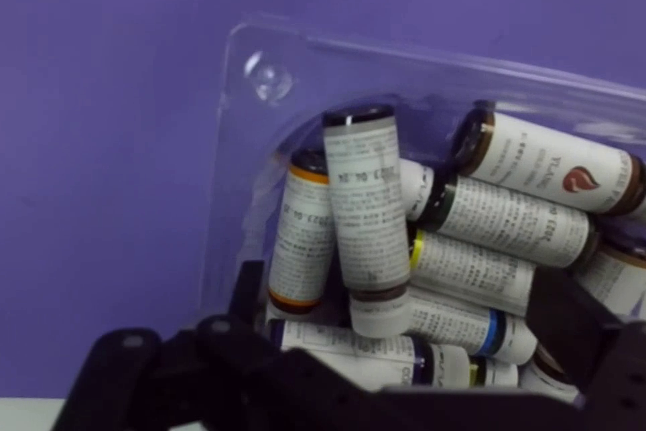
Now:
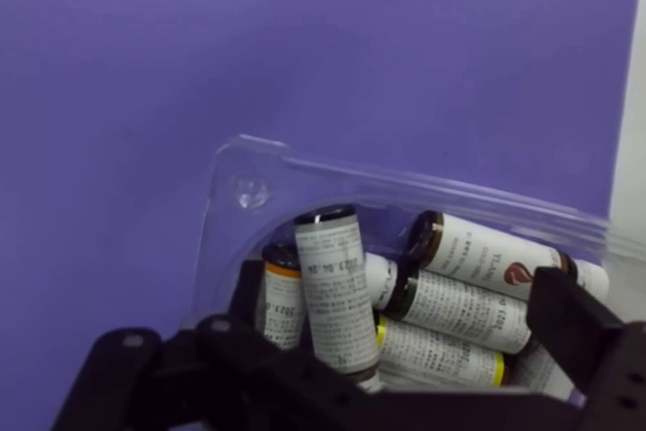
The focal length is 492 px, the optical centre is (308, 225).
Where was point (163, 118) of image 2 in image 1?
[174, 7]
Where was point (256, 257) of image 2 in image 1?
[282, 159]
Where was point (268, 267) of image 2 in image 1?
[296, 171]
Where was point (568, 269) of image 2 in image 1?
[639, 175]
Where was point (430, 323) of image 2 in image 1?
[468, 235]
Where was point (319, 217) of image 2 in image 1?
[351, 118]
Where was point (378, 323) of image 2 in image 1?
[414, 237]
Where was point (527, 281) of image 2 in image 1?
[589, 188]
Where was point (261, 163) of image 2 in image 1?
[282, 46]
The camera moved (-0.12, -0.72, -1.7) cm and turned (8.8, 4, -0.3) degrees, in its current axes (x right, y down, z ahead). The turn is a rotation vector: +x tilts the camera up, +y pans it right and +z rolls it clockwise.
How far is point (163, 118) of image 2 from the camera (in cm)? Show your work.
In image 1: (174, 7)
Lens distortion: small
Corrected for the turn = (174, 7) rotated by (-8.8, -4, 0.3) degrees = (146, 88)
Disparity in y = 88 - 118 = -30 px
Pixels from centre = 88 - 225 = -137 px
Depth = (focal length · move down - pixels from centre · move ahead) / disparity = (492 · (-0.72) - (-137) · (-1.7)) / (-30) = (-354.24 - 232.9) / (-30) = -587.14 / (-30) = 19.6 cm
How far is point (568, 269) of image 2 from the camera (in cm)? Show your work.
In image 1: (639, 175)
Lens distortion: small
Corrected for the turn = (639, 175) rotated by (-8.8, -4, 0.3) degrees = (590, 253)
Disparity in x = 590 - 568 = 22 px
Pixels from centre = 590 - 308 = 282 px
Depth = (focal length · move right - pixels from centre · move ahead) / disparity = (492 · (-0.12) - 282 · (-1.7)) / 22 = (-59.04 - (-479.4)) / 22 = 420.36 / 22 = 19.1 cm
